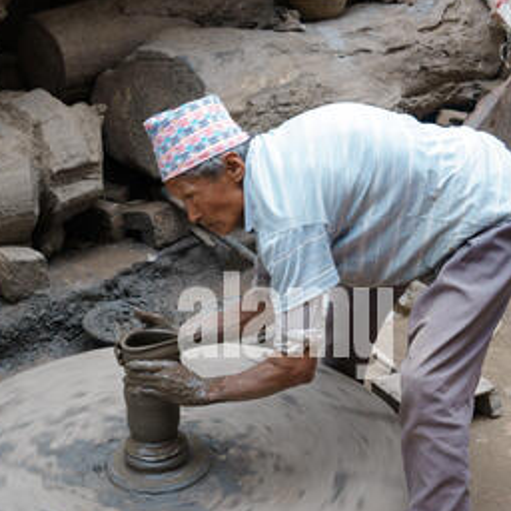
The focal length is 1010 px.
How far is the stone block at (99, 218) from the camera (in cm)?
480.9
